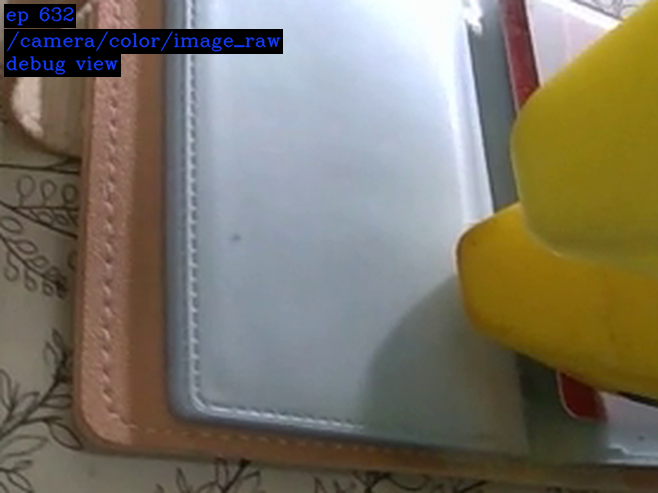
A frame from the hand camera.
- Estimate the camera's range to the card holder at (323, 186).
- Maybe 14.0 cm.
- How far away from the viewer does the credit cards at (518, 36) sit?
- Roughly 18.3 cm.
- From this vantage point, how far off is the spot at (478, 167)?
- Estimated at 16.1 cm.
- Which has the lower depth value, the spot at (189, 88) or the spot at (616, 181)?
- Should be the spot at (616, 181).
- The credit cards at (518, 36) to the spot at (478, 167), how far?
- It comes to 3.6 cm.
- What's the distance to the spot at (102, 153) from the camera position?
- Its depth is about 12.4 cm.
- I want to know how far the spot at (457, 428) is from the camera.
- About 13.8 cm from the camera.
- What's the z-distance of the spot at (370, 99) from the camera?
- Estimated at 15.2 cm.
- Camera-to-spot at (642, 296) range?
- About 13.4 cm.
